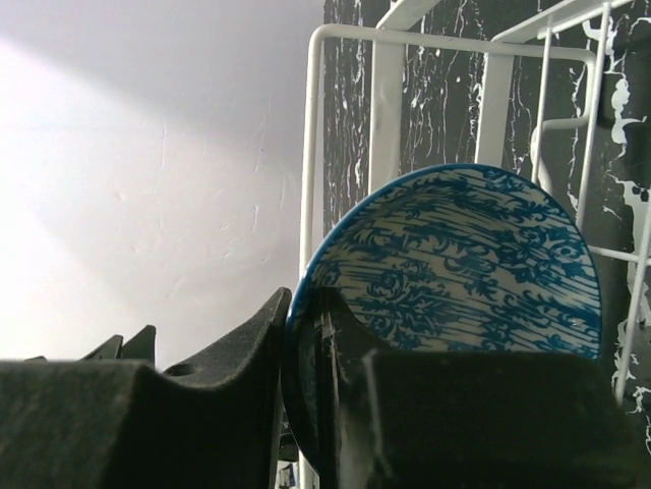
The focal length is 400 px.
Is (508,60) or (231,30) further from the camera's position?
(231,30)

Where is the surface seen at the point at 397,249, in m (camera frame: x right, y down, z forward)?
(0.029, 0.000, 0.163)

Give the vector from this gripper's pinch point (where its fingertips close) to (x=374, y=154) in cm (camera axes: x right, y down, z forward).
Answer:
(3.0, -5.9, 3.2)

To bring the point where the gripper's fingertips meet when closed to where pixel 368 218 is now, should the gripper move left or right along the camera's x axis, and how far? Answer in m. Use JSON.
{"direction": "right", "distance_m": 0.024}

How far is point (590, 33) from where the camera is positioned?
19.3 centimetres

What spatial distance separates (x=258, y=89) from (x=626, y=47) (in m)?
0.729

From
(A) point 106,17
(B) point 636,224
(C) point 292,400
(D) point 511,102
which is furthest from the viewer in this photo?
(A) point 106,17

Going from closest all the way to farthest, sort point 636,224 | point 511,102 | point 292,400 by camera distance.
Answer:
point 292,400 → point 636,224 → point 511,102

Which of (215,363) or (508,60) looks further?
(508,60)

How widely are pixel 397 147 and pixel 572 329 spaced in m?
0.107

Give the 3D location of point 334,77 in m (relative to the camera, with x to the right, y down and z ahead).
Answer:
(0.014, -0.311, 0.729)

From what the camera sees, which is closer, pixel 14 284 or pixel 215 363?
pixel 215 363

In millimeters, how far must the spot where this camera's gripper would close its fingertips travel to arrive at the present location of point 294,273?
767

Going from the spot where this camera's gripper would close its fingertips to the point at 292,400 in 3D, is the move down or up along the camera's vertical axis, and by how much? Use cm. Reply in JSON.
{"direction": "down", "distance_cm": 2.9}

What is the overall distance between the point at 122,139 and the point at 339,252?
2.573 ft

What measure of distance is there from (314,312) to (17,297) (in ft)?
3.061

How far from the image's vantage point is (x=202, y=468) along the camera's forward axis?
0.054m

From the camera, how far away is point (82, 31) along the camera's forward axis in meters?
0.731

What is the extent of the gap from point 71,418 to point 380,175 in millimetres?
166

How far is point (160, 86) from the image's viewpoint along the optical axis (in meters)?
0.776

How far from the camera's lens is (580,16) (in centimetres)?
14.4

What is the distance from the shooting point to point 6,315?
0.814 metres

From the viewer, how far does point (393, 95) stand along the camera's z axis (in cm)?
17.8

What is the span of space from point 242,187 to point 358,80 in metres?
0.370

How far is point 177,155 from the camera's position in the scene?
81.1cm

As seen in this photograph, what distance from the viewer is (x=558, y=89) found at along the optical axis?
21.3cm

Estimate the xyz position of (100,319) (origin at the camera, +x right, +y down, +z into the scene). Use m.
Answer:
(-0.486, 0.153, 0.854)
